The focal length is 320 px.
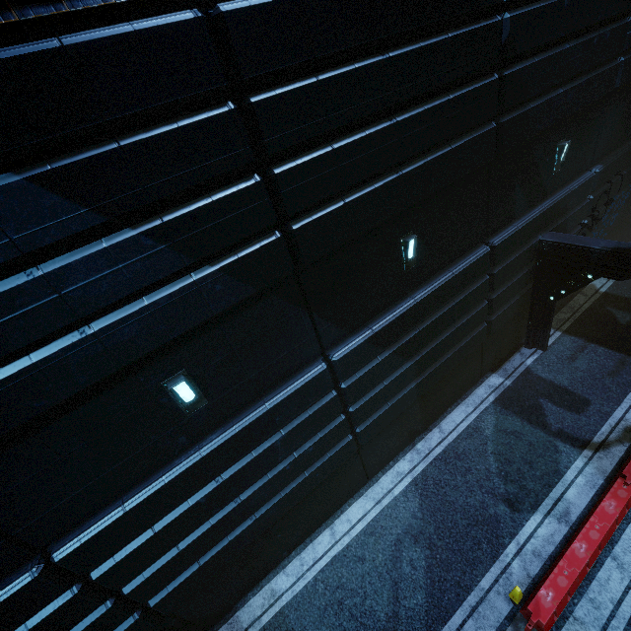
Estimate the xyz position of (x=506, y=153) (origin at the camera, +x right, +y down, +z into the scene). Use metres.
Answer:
(4.97, -4.22, 8.21)

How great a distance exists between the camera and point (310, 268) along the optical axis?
6141 millimetres

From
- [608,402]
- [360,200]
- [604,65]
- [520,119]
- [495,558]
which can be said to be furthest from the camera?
[608,402]

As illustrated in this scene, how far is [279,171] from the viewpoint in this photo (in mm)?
4910

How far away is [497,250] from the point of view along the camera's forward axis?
9312 millimetres

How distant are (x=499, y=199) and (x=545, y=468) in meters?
8.09

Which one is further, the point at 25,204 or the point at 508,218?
the point at 508,218

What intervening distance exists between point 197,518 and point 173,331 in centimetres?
434

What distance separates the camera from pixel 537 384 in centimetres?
1174

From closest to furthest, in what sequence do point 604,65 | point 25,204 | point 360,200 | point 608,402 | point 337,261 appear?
1. point 25,204
2. point 360,200
3. point 337,261
4. point 604,65
5. point 608,402

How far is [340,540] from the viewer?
9.47 meters

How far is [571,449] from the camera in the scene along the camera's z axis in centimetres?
973

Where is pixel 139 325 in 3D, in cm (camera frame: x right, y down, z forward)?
(-256, 15, 460)

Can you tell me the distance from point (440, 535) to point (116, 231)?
35.0ft

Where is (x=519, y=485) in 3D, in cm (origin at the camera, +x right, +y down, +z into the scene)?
(603, 504, 935)

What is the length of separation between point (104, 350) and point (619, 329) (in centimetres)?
1723

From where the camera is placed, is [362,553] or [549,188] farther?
[549,188]

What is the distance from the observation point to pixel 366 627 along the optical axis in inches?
309

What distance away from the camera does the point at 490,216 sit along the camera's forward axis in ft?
29.0

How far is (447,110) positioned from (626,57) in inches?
321

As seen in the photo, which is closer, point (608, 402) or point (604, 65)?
point (604, 65)

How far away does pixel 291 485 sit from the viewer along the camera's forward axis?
26.3 feet

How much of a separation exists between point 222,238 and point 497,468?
1057cm
